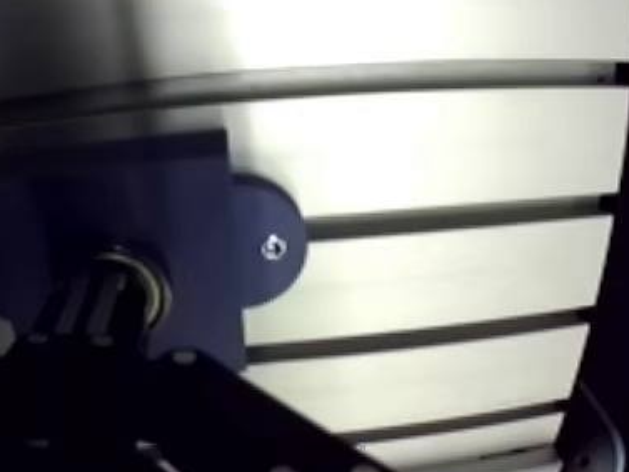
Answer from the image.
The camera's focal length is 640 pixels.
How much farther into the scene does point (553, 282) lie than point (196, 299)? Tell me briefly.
Taking point (196, 299) as the reference, point (553, 282) is farther away by 48 mm.
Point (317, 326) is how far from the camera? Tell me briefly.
The distance between the lens and point (317, 326) is 231 mm.
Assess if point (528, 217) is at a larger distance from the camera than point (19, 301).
Yep
